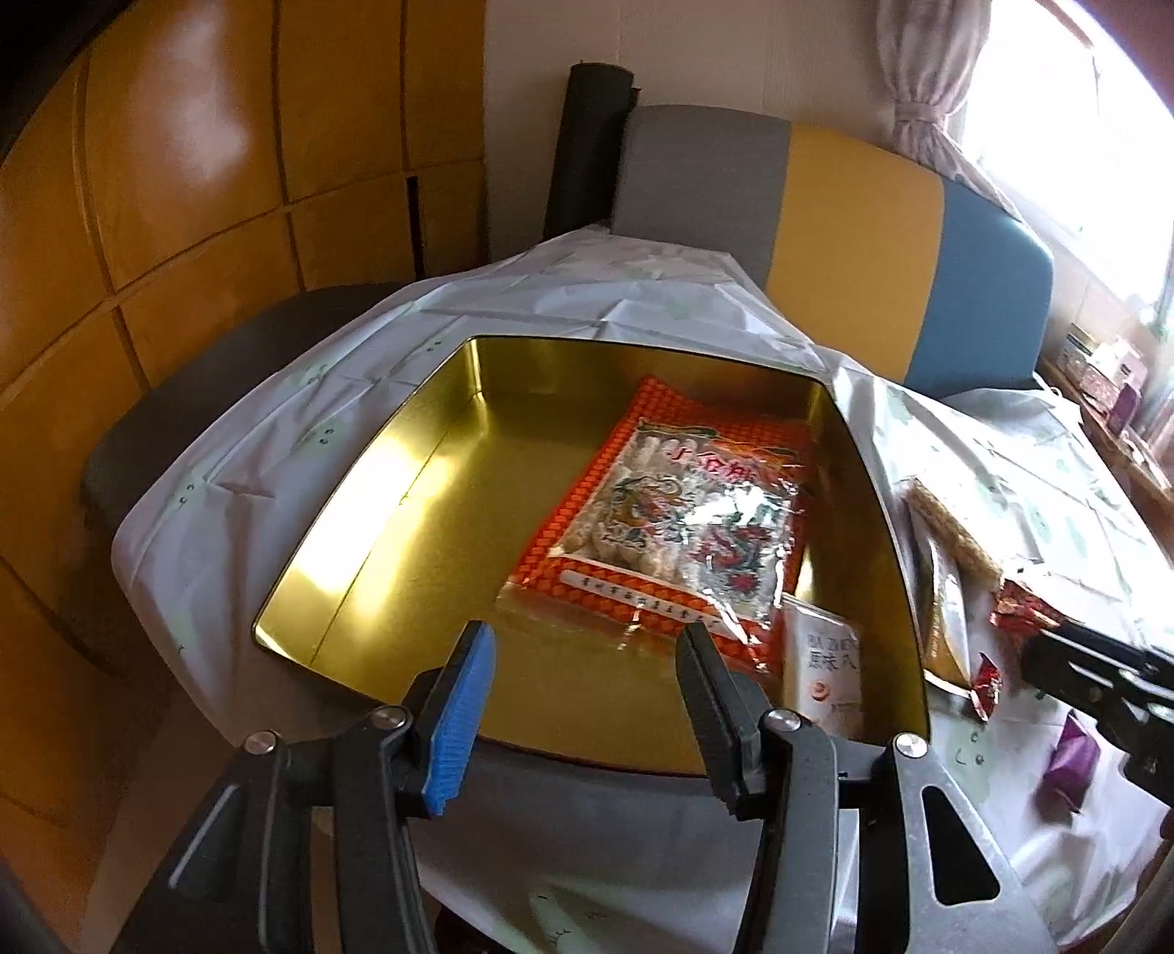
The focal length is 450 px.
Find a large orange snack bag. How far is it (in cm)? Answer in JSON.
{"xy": [682, 522], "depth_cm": 23.3}
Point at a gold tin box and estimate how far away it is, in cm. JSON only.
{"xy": [410, 529], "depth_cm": 25.2}
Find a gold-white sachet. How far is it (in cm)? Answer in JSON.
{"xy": [943, 610], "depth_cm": 19.9}
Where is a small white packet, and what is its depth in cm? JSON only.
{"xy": [825, 672], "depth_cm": 16.6}
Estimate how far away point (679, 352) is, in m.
0.309
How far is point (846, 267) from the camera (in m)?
0.737
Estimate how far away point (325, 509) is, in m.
0.194
